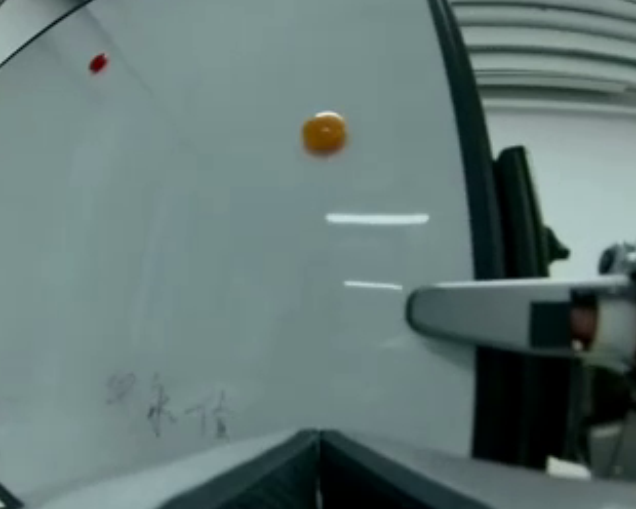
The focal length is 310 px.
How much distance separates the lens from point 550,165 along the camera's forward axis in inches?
56.16

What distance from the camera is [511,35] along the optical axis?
3.920 feet

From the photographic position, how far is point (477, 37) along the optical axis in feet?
4.062

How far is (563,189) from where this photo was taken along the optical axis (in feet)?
4.491

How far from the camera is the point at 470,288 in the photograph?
13.4 centimetres

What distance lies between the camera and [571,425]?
111mm

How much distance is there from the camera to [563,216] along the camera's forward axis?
1330 mm

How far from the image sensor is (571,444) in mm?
108

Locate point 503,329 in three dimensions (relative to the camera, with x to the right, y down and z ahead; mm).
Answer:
(79, 30, 118)

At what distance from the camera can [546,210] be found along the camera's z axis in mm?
1361

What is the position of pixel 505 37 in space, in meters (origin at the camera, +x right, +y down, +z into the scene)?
(0.888, -1.036, 1.203)
